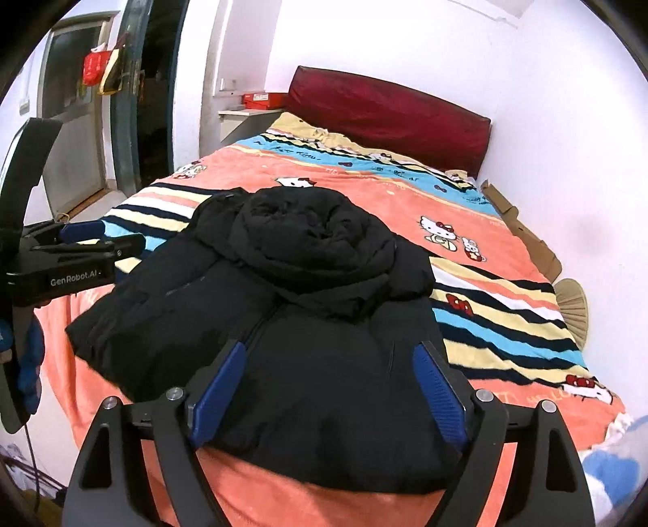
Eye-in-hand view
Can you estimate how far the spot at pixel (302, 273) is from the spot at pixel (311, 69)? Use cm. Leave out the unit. 180
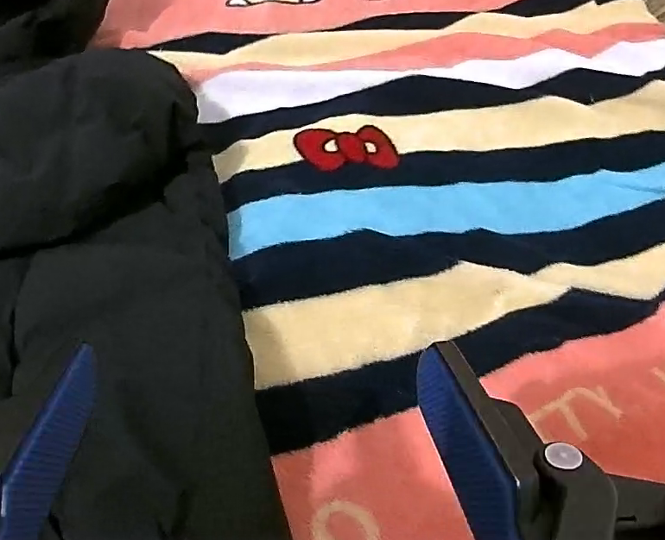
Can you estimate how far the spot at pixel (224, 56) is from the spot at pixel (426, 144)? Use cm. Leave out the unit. 21
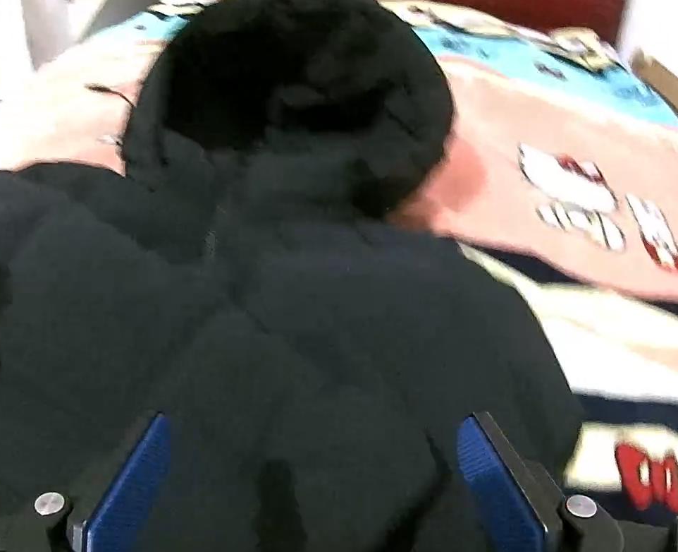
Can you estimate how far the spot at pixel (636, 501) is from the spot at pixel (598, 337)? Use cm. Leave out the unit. 14
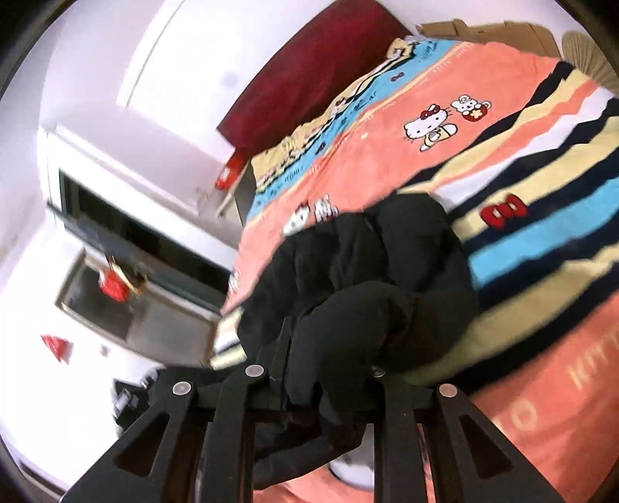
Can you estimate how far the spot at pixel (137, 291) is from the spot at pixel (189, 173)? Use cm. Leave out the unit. 105
